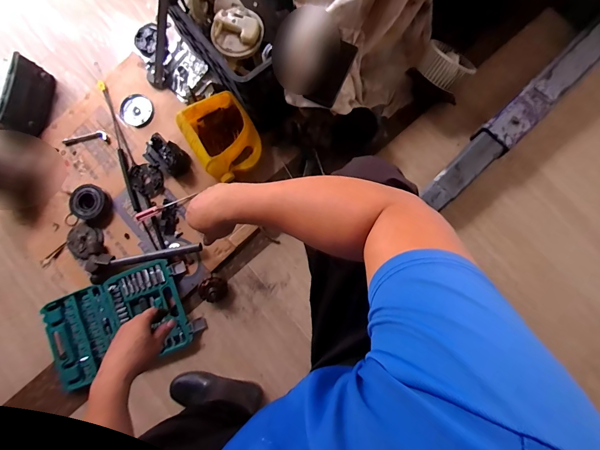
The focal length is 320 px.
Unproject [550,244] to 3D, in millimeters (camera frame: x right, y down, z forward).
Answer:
(730, 56, 938)

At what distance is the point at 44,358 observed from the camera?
35.00 inches

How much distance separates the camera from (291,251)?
916mm

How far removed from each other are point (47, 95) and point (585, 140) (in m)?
1.602

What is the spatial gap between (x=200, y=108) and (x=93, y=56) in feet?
1.533

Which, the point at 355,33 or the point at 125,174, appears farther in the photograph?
the point at 125,174

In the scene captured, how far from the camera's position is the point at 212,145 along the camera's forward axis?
0.914 m

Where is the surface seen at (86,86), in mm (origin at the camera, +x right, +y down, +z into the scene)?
(-688, -446, 1039)

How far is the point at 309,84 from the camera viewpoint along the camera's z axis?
0.763 m

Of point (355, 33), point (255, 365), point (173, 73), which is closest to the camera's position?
point (355, 33)

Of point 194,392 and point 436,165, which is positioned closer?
point 194,392

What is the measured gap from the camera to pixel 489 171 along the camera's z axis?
3.029 feet

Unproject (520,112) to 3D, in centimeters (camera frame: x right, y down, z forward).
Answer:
(57.1, -29.0, 83.5)

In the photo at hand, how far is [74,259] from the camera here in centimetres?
90.7

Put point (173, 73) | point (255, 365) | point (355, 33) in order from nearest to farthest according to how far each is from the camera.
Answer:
1. point (355, 33)
2. point (255, 365)
3. point (173, 73)

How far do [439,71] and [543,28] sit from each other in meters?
0.419

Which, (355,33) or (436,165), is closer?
(355,33)

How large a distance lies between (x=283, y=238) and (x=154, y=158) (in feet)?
1.395

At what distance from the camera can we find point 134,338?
0.486m

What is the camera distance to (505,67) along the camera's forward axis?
0.970m

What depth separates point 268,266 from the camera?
916 millimetres

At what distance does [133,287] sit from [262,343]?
38.5cm

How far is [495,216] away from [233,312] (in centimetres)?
78.6
